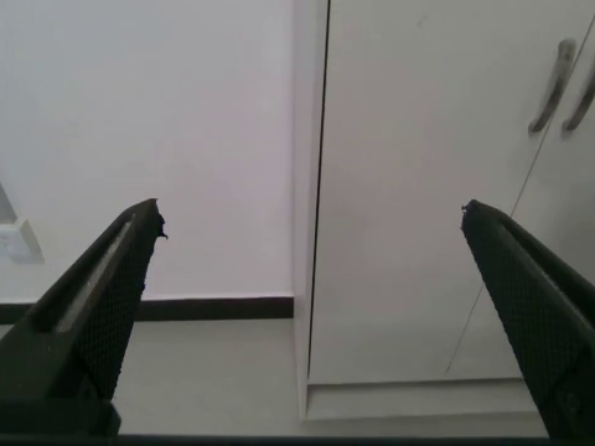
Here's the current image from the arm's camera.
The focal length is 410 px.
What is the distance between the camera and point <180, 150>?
57.9 centimeters.
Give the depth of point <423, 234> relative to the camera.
It's roughly 42.0 centimeters from the lens.
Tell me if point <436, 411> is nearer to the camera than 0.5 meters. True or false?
false
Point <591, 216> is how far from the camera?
Close to 42.5 centimeters.
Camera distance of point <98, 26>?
It's roughly 48.1 centimeters from the lens.
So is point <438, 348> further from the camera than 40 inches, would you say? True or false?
false
